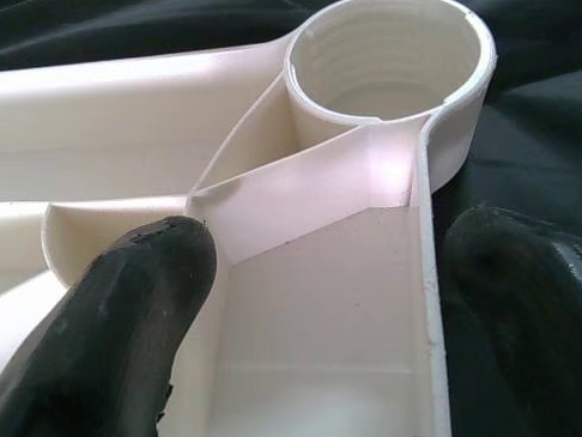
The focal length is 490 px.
Q: If you measured from the camera, would the open round threaded socket at <388, 61> or the surface at <114, 262> be closer?
A: the surface at <114, 262>
Q: If you measured from the camera, would the surface at <575, 240> or the surface at <419, 196> be closer?
A: the surface at <575, 240>
Q: If you measured from the camera, would the surface at <254, 122> or the surface at <205, 192> be closer?
A: the surface at <205, 192>
